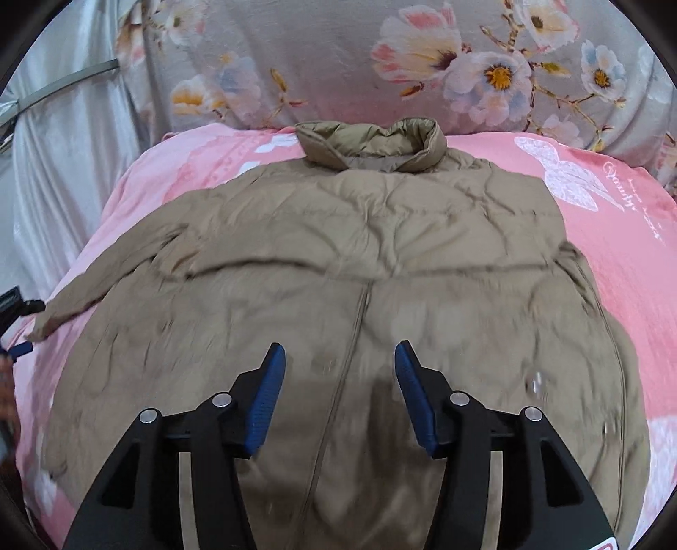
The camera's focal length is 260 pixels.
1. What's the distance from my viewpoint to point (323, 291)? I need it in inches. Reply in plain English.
By my estimate, point (323, 291) is 6.7 in from the camera.
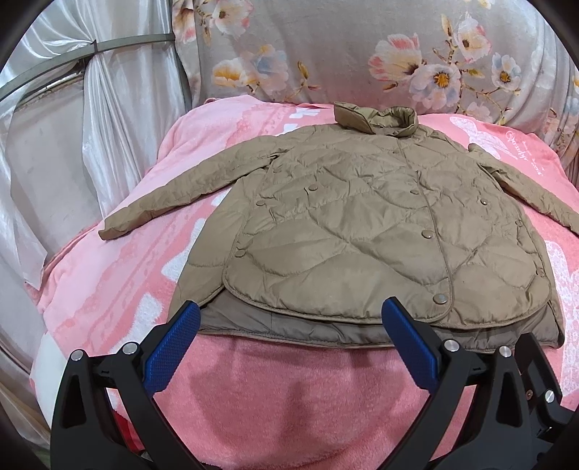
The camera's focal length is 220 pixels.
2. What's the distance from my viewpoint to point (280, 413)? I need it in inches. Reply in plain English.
By my estimate, point (280, 413) is 5.5 in from the camera.
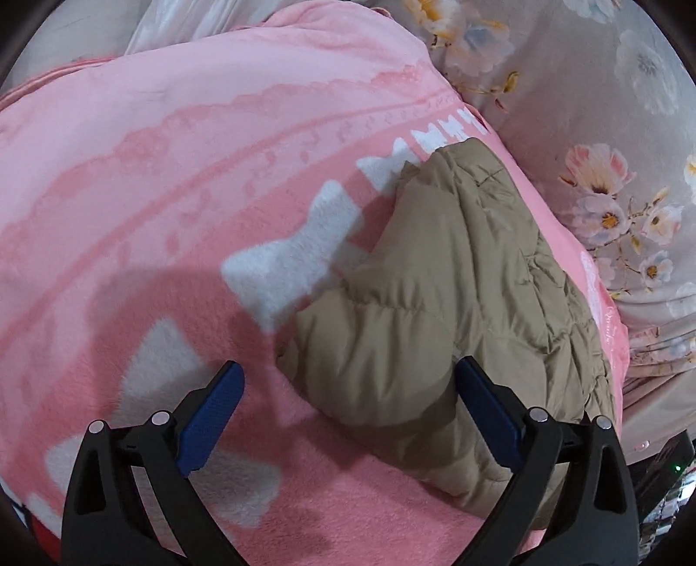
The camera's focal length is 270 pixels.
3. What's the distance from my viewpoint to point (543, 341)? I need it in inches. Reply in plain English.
By my estimate, point (543, 341) is 5.7 in from the camera.
